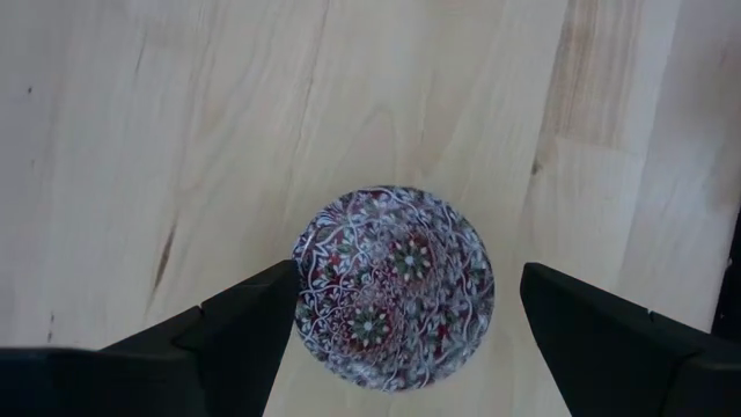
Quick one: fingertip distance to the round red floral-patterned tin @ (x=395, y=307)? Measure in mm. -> 12
